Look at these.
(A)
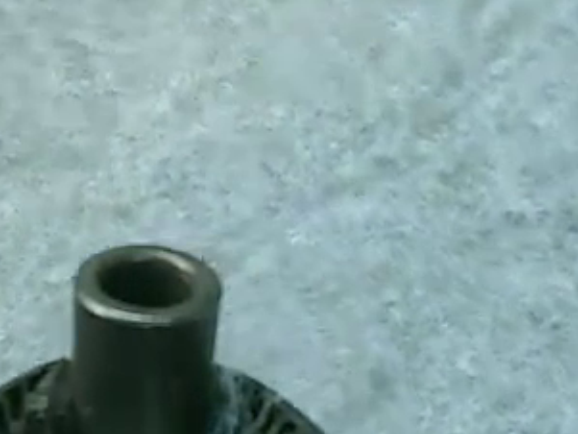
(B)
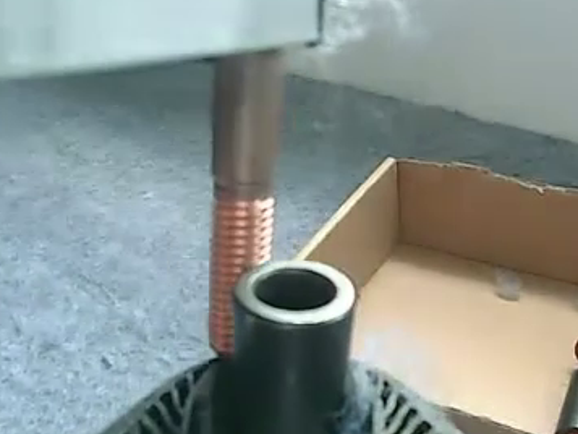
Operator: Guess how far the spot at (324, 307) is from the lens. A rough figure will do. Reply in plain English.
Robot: From the viewpoint of this photo, the spot at (324, 307) is 106 mm away.
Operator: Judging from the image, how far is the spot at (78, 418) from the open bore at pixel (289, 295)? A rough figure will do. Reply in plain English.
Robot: The actual distance between the spot at (78, 418) and the open bore at pixel (289, 295) is close to 214 mm.
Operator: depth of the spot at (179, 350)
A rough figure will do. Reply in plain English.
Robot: The distance from the camera to the spot at (179, 350) is 330 mm.
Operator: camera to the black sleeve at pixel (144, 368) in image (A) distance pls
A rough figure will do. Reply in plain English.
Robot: From the lens, the black sleeve at pixel (144, 368) in image (A) is about 103 mm away.
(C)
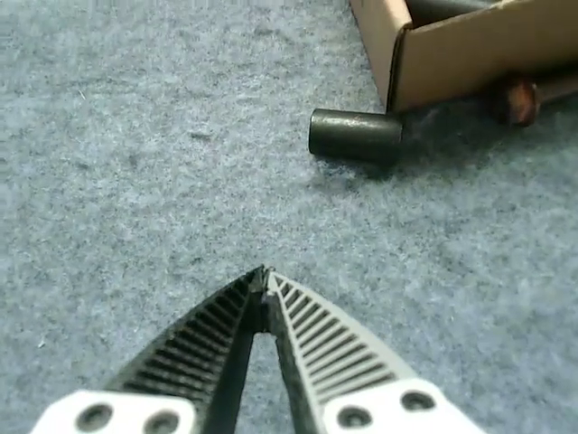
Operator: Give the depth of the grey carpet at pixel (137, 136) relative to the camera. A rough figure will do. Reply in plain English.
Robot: From where the picture was taken, the grey carpet at pixel (137, 136) is about 185 mm away.
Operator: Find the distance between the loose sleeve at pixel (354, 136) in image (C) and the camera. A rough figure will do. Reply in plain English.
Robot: From the lens, the loose sleeve at pixel (354, 136) in image (C) is about 151 mm away.
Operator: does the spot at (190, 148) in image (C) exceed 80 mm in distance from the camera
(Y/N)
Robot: Y
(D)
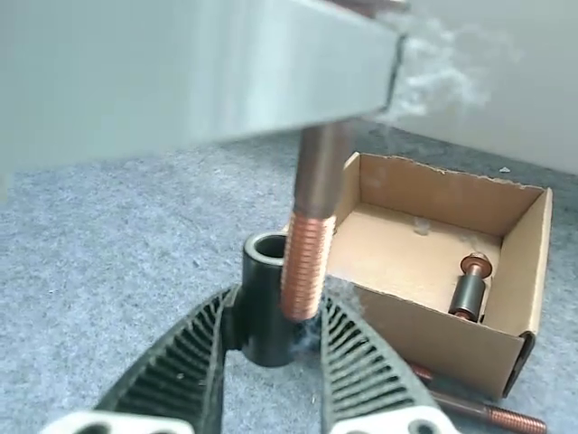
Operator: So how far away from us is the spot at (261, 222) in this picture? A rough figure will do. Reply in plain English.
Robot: Measured from the camera, the spot at (261, 222) is 369 mm away.
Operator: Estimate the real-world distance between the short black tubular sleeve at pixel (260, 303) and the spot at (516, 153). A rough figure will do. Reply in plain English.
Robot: The 3D distance between the short black tubular sleeve at pixel (260, 303) and the spot at (516, 153) comes to 424 mm.
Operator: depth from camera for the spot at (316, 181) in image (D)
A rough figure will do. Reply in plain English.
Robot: Measured from the camera, the spot at (316, 181) in image (D) is 89 mm away.
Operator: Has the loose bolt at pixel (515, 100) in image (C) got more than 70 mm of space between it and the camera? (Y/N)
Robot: Y
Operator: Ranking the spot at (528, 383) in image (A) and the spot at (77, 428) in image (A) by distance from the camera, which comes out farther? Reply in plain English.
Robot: Checking the spot at (528, 383) in image (A) against the spot at (77, 428) in image (A), the farther from the camera turns out to be the spot at (528, 383) in image (A).
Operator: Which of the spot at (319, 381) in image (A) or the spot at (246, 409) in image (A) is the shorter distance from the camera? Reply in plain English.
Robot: Comparing the spot at (319, 381) in image (A) with the spot at (246, 409) in image (A), the nearer to the camera is the spot at (246, 409) in image (A).
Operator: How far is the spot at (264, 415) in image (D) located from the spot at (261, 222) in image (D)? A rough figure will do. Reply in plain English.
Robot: The direct distance between the spot at (264, 415) in image (D) and the spot at (261, 222) in image (D) works out to 181 mm.
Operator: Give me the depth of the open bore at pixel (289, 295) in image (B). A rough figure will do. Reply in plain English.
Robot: The open bore at pixel (289, 295) in image (B) has a depth from the camera of 115 mm.
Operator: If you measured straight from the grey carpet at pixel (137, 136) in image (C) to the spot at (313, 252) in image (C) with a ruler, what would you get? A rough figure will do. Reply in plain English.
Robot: The Euclidean distance from the grey carpet at pixel (137, 136) in image (C) to the spot at (313, 252) in image (C) measures 97 mm.
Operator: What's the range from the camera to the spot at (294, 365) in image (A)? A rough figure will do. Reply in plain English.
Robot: Looking through the camera, the spot at (294, 365) in image (A) is about 187 mm away.
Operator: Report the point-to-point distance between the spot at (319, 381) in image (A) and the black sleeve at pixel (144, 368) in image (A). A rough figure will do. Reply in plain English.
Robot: The distance from the spot at (319, 381) in image (A) to the black sleeve at pixel (144, 368) in image (A) is 87 mm.
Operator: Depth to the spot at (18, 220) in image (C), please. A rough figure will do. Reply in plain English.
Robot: The z-distance from the camera to the spot at (18, 220) in image (C) is 185 mm.
